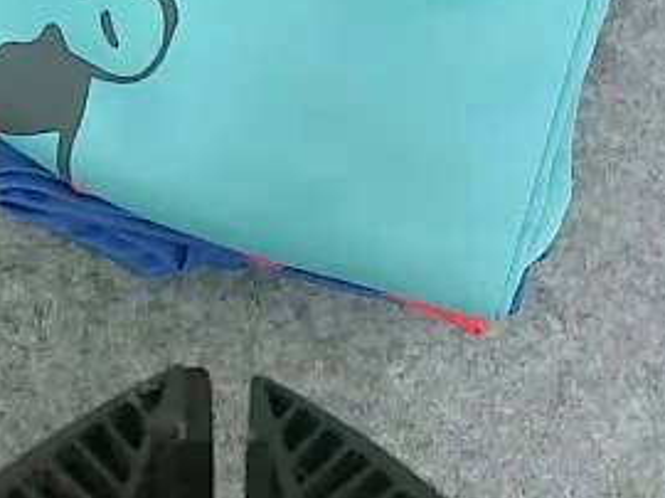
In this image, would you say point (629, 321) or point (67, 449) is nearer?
point (67, 449)

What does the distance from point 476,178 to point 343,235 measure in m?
0.030

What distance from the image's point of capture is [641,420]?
32.3 cm

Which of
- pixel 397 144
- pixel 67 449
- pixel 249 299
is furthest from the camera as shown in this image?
pixel 249 299

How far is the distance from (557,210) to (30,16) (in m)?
0.119

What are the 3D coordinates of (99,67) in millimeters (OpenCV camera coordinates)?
(-47, -37, 224)

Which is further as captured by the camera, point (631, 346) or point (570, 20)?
point (631, 346)

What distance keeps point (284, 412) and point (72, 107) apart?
114 millimetres

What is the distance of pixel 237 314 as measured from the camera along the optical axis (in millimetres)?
291

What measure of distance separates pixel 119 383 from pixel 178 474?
6.48 inches

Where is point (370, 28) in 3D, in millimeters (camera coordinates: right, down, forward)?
(8, -46, 232)

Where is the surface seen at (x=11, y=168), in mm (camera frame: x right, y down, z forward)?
(-74, -18, 251)

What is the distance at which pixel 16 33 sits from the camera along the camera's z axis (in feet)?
0.728

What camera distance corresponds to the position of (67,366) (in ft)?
0.910

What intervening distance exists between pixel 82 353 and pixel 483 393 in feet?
0.359

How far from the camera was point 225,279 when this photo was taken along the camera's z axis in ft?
0.952

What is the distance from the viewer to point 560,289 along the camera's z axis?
31.9cm

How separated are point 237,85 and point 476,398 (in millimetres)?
125

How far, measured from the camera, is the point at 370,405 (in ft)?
0.983

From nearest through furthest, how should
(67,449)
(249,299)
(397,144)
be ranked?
(67,449), (397,144), (249,299)

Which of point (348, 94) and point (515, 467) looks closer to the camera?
point (348, 94)

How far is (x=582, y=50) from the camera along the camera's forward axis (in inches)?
9.46

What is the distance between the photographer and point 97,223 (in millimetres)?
263
